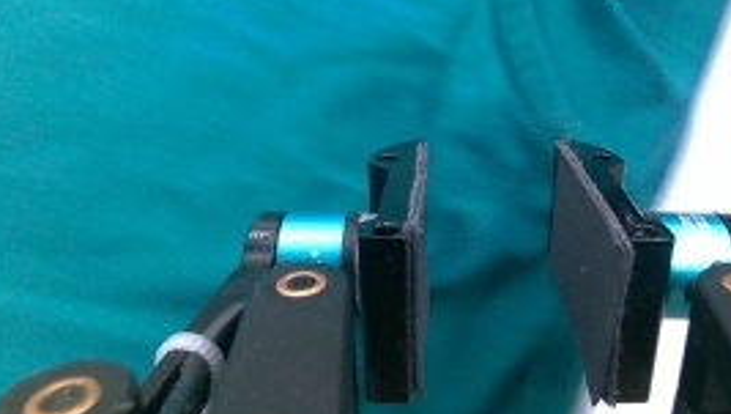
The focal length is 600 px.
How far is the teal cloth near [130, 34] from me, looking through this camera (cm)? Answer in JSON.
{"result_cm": 13}
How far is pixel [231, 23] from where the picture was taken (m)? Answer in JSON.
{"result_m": 0.14}
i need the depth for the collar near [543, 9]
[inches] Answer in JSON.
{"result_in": 5}
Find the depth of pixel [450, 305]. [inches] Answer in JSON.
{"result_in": 4}
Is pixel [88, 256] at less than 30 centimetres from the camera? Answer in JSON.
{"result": true}
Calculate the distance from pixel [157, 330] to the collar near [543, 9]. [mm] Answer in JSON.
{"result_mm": 109}
